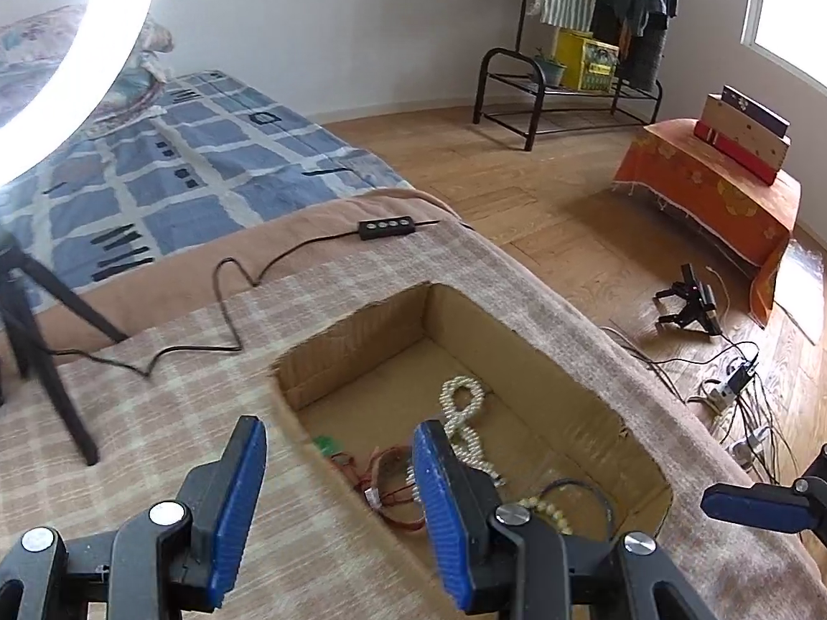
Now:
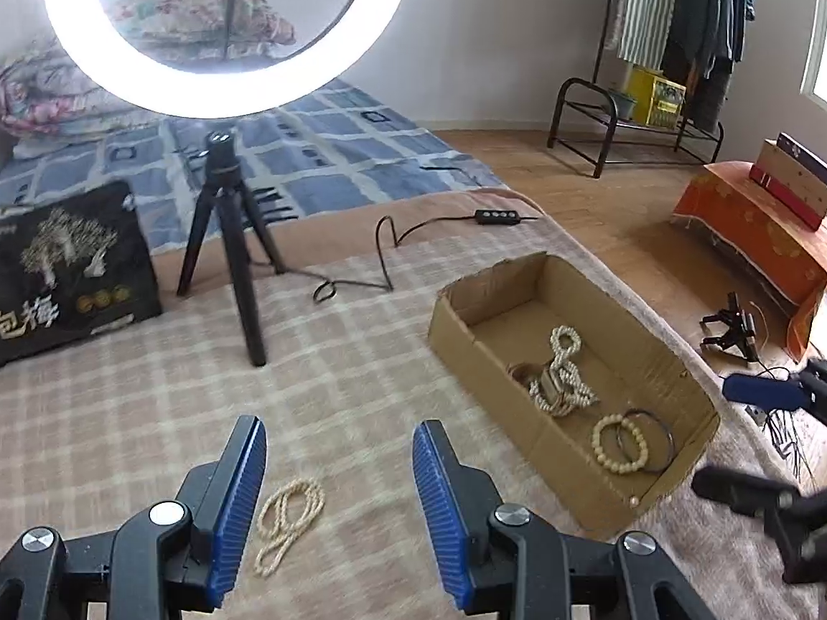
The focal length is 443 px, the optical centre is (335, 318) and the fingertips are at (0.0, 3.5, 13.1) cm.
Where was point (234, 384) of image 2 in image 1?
[62, 491]
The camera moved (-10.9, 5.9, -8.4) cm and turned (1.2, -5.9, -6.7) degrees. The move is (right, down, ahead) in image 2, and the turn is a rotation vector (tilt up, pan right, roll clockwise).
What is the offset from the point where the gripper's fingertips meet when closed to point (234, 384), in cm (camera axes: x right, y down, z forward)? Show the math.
Same point in image 1: (62, 491)
Lens distortion: too large to triangulate
Estimated depth ≈ 37.9 cm
Right of the camera ≈ -8.9 cm
Down from the camera ≈ 5.9 cm
Offset = (right, down, depth) - fingertips = (-8.9, 5.9, 37.9) - (0.0, 3.5, 13.1) = (-8.9, 2.4, 24.8) cm
Between the fingers? no
